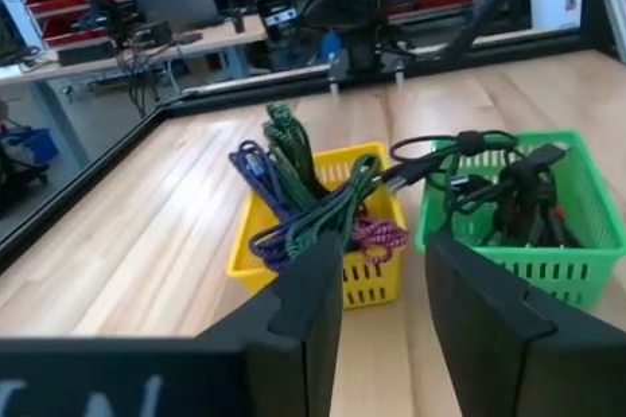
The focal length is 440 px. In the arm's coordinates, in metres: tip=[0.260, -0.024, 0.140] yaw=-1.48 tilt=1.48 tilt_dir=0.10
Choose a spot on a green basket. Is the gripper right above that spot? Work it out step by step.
Green basket: at (559, 256)
Going straight down, the gripper lands: below the picture
Offset right in the picture ≈ 0.092 m
Offset up in the picture ≈ 0.102 m
Picture right, in the arm's axes = (cos(yaw), sin(yaw)) = (cos(-1.48), sin(-1.48)) = (0.091, -0.996)
Picture up, in the arm's axes = (-sin(yaw), cos(yaw)) = (0.996, 0.091)
Move = offset right · picture right + offset up · picture up = 0.092 · (0.091, -0.996) + 0.102 · (0.996, 0.091) = (0.110, -0.082) m
New position = tip + move = (0.260, -0.024) + (0.110, -0.082) = (0.370, -0.106) m
Length of the move = √(0.110² + (-0.082)²) = 0.137 m
Lined up (within 0.02 m)? 0.137 ≥ 0.02, so no
